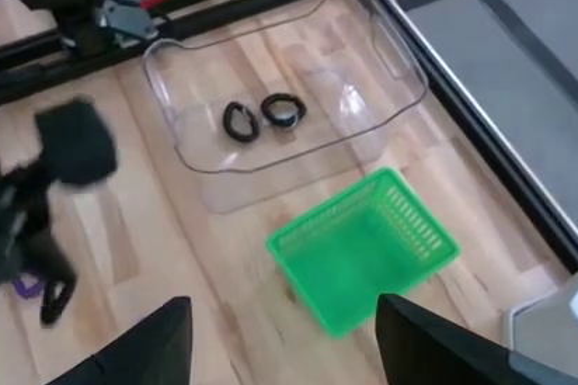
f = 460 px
estimated width of the dark keychain near 234,108	5.3 centimetres
lens-to-dark keychain near 234,108 distance	55.2 centimetres
